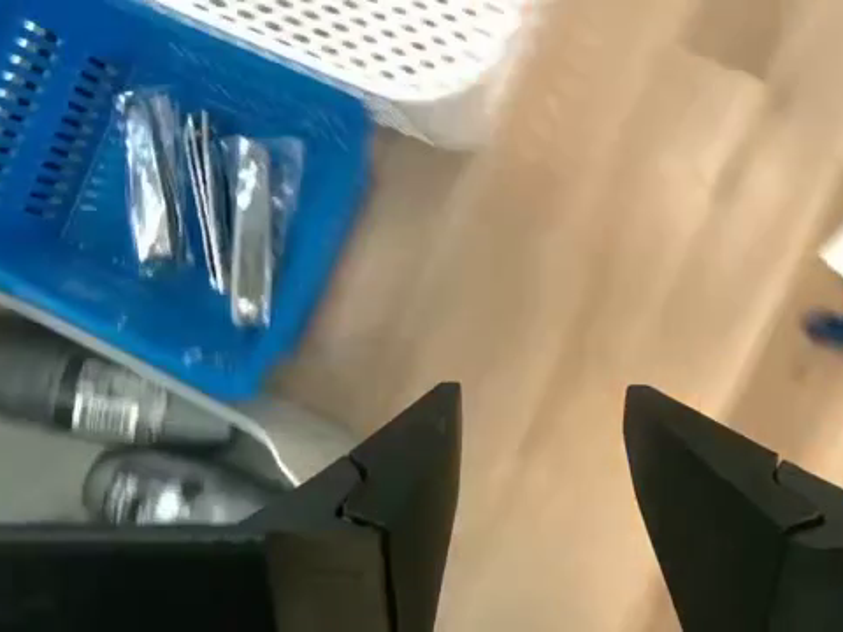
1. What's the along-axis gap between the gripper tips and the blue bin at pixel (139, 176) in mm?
Still 156 mm.
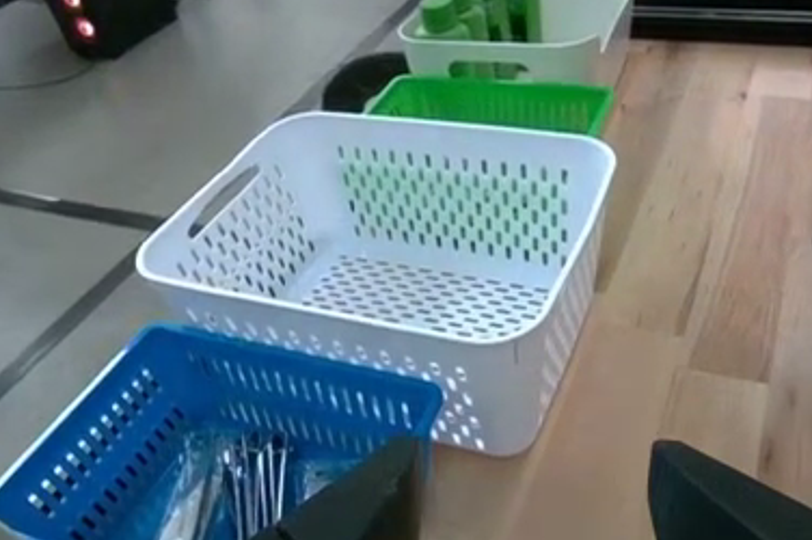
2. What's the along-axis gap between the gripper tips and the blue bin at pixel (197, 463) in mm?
Still 196 mm.
